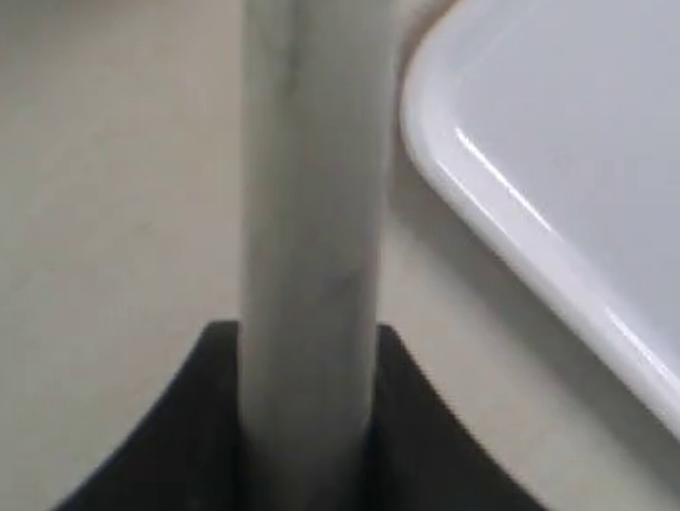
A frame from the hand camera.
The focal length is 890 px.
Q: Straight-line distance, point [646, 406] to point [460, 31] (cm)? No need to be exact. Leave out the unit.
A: 13
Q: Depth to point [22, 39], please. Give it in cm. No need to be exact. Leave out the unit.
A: 24
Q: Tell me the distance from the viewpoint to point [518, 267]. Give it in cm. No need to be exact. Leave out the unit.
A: 27
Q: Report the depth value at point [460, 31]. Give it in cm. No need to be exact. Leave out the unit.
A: 25
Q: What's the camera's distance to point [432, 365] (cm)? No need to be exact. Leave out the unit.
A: 28
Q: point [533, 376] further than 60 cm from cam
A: no
